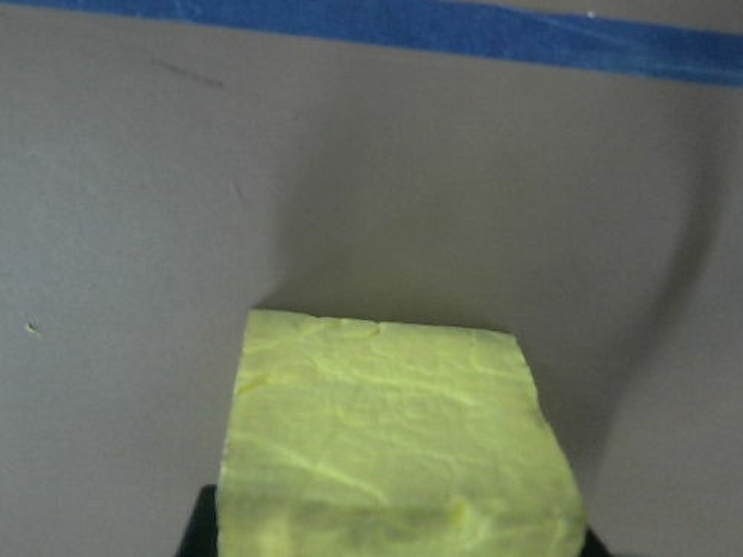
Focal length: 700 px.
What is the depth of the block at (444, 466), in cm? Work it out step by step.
Actual span ≈ 5.9 cm
Endpoints: (223, 463), (571, 469)
Apparent span = sqrt((571 - 223)^2 + (469 - 463)^2) = 348 px
Distance from the camera = focal length * actual span / apparent span = 700 * 5.9 / 348 = 11.9 cm
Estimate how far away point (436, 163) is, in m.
0.146
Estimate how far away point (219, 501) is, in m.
0.108
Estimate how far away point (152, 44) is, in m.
0.137
